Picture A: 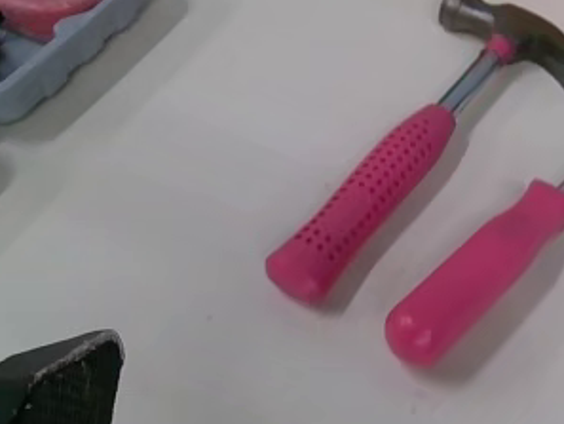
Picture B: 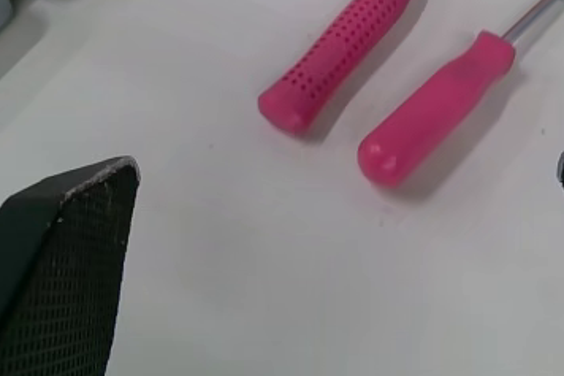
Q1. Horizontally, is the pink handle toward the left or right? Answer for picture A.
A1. right

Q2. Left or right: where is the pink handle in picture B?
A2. right

